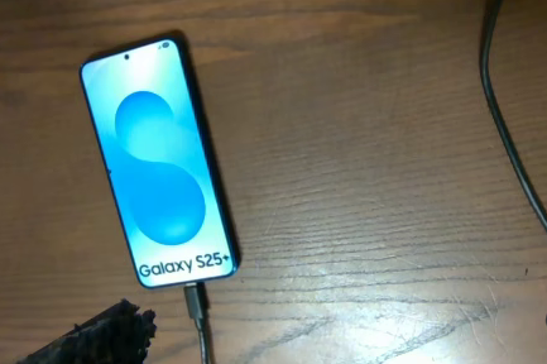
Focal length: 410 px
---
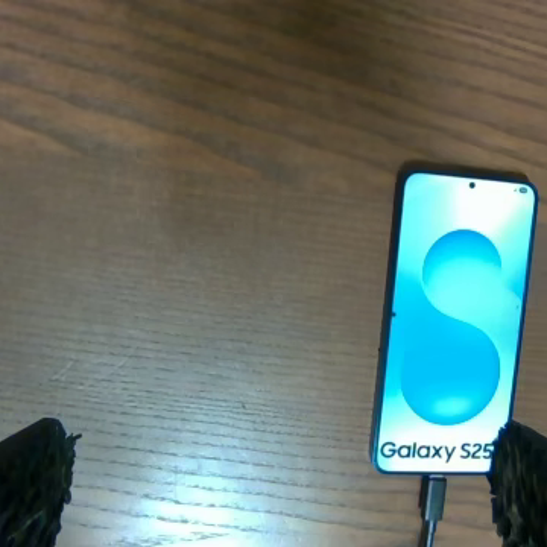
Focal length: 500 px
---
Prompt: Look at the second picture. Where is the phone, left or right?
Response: right

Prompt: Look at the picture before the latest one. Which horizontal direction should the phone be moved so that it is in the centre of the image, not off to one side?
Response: right

